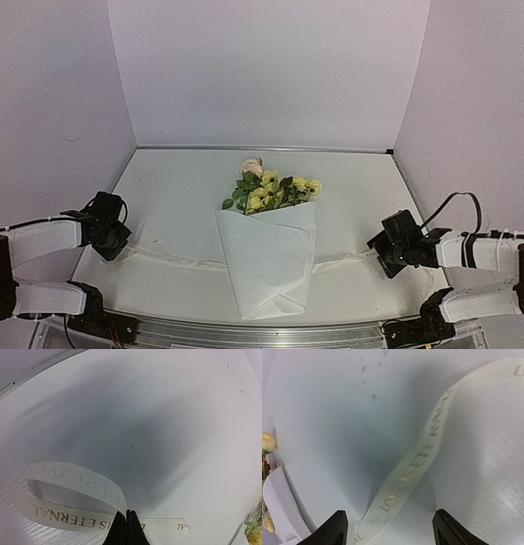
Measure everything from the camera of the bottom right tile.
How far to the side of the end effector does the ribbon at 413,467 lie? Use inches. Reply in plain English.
Compared with the fingertips, the ribbon at 413,467 sits off to the side by 0.6 in right.
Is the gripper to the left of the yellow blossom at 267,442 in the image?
No
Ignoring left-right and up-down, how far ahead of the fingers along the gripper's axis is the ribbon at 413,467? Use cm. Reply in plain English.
The along-axis distance from the fingertips to the ribbon at 413,467 works out to 2.7 cm.
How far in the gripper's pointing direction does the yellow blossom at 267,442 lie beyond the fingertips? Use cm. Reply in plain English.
The remaining forward travel before the fingers are even with the yellow blossom at 267,442 is 13.5 cm.
